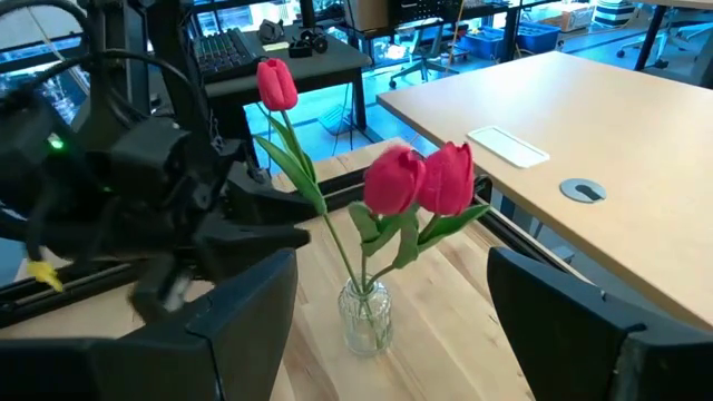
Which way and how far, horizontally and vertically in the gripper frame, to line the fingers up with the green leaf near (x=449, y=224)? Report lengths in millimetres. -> 50 right, 49 down
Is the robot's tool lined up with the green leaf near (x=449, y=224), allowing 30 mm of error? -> nope
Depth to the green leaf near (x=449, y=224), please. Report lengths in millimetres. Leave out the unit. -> 254
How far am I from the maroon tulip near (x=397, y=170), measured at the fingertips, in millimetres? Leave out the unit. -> 101
